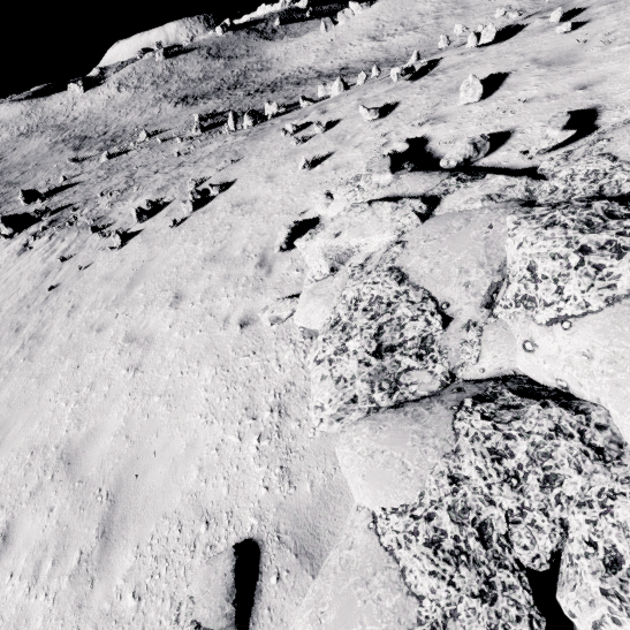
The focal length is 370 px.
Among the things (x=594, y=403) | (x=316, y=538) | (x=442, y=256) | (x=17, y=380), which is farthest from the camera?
(x=17, y=380)

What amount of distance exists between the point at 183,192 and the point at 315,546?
1221cm

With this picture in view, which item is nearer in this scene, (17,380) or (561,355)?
(561,355)

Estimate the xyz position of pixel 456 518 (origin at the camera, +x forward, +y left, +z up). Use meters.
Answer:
(2.40, -0.92, -1.32)

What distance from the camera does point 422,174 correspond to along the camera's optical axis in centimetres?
515

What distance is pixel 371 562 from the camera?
8.27 ft

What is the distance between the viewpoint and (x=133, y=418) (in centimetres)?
529

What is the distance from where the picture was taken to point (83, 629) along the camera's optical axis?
11.7ft

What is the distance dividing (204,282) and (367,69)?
162ft

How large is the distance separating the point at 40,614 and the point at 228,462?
2484 mm

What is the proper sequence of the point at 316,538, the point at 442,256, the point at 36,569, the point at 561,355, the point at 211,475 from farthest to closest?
the point at 36,569, the point at 211,475, the point at 442,256, the point at 316,538, the point at 561,355

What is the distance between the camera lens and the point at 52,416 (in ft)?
21.0

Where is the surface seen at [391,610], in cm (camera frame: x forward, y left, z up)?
(229, -47, -182)

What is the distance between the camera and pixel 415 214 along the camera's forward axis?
172 inches

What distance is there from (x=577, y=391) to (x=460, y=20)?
6588cm

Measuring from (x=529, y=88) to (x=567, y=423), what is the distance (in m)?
6.04

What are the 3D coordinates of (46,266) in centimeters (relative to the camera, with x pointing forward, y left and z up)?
(1377, 995, 180)

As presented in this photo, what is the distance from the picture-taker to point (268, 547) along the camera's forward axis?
3.20 m

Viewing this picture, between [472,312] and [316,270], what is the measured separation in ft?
6.97

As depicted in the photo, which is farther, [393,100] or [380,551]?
[393,100]

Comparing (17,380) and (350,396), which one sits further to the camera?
(17,380)

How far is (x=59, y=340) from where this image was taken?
329 inches

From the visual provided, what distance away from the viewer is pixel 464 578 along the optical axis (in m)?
2.20
